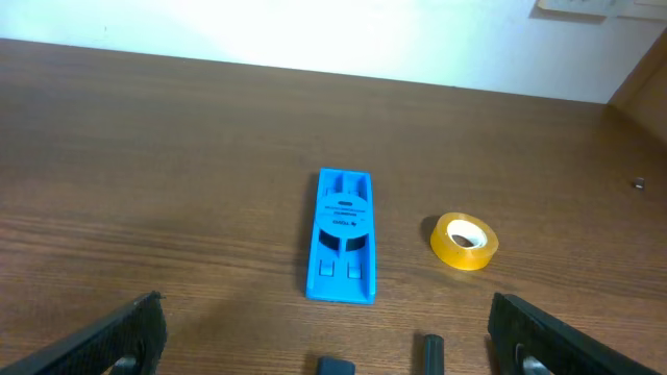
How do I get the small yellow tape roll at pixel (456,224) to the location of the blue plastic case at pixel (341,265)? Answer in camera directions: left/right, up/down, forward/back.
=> 11.0 centimetres left / 2.8 centimetres down / 4.2 centimetres back
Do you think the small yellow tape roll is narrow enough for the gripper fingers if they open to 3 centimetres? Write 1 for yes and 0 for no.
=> 0
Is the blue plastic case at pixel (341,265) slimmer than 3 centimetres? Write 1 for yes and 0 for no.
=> 0
